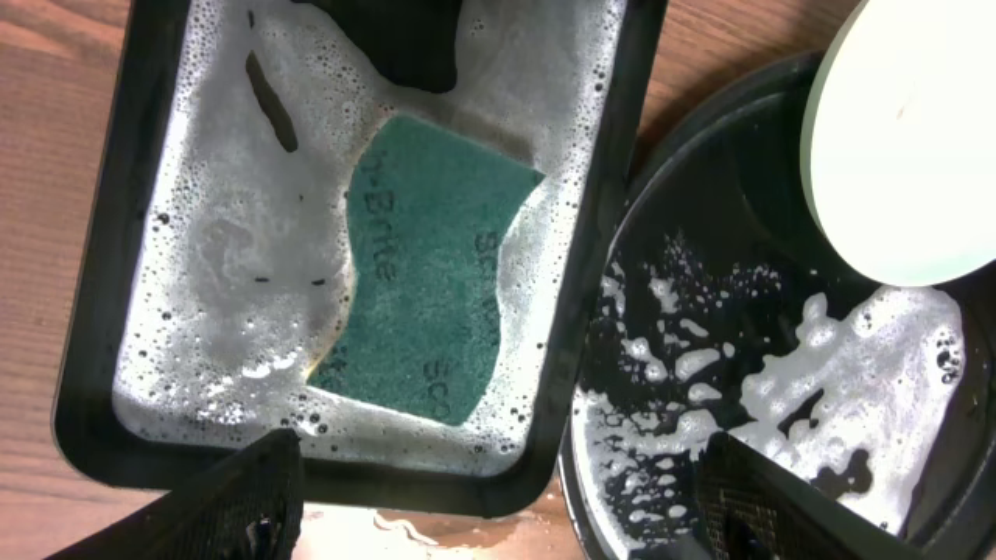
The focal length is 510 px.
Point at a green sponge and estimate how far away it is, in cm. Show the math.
Position in the image: (428, 280)
Endpoints: (389, 406), (457, 136)
Span in the image = sqrt((457 - 389)**2 + (406 - 136)**2) = 278 px
Actual span ~ 11.4 cm
Distance from the camera = focal length * actual span / span in the image = 510 * 11.4 / 278 = 20.9 cm
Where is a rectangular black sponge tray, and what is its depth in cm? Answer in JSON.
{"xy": [109, 296], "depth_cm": 19.2}
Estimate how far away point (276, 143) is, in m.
0.20
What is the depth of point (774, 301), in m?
0.28
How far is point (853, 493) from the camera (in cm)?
31.3
